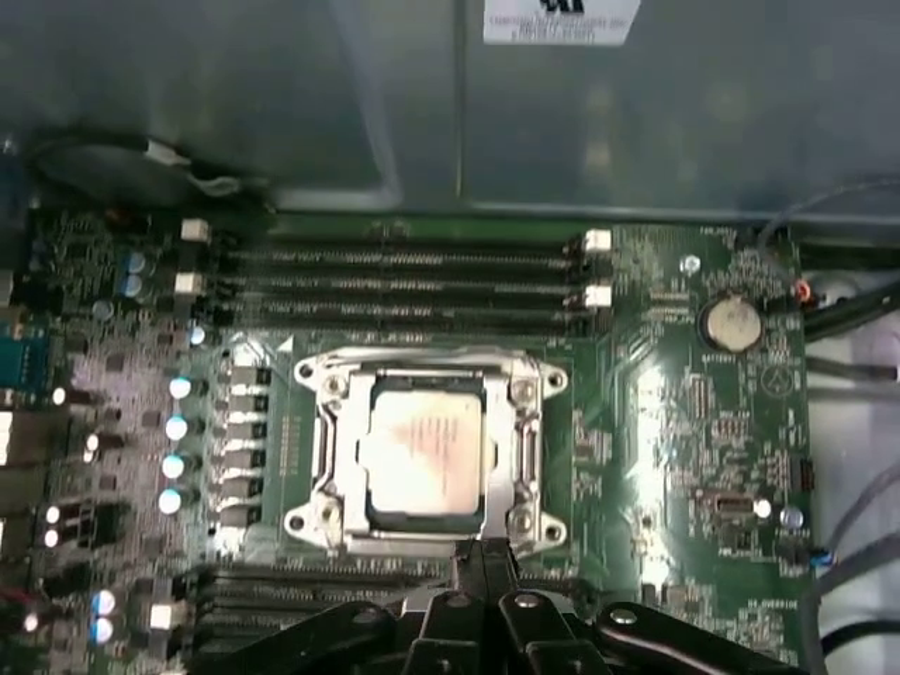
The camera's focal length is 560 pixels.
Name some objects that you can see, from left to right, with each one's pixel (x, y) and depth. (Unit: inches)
cylindrical capacitor: [62, 395], 7.9 in
cylindrical capacitor: [96, 442], 7.8 in
cylindrical capacitor: [104, 602], 7.6 in
cylindrical capacitor: [170, 501], 7.8 in
cylindrical capacitor: [175, 466], 7.9 in
cylindrical capacitor: [176, 428], 7.9 in
cylindrical capacitor: [182, 387], 8.0 in
black cable: [211, 180], 7.8 in
black RAM slot: [273, 243], 8.6 in
black RAM slot: [288, 318], 8.4 in
black RAM slot: [353, 578], 7.9 in
black RAM slot: [457, 298], 8.4 in
black RAM slot: [485, 272], 8.4 in
metal CPU socket bracket: [511, 387], 8.1 in
green motherboard: [675, 476], 8.1 in
black cable: [782, 218], 7.5 in
black cable: [812, 629], 7.5 in
black cable: [813, 363], 8.8 in
black cable: [845, 634], 8.0 in

